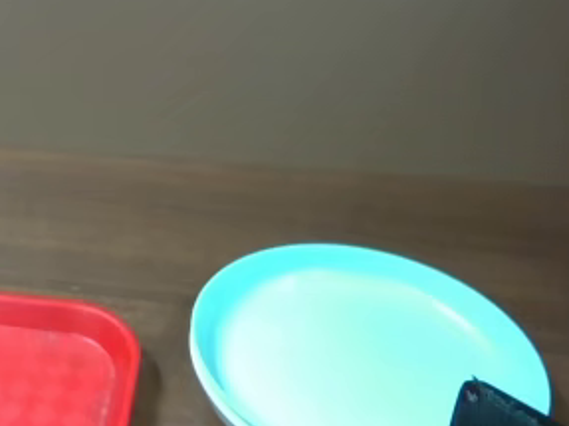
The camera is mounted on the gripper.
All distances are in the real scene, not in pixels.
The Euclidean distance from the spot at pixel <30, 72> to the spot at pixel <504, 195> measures 45.3 centimetres.
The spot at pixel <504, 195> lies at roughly 63.8 centimetres from the camera.
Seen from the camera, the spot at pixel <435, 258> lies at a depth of 52.2 centimetres.
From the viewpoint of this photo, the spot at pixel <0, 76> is 57.6 centimetres away.
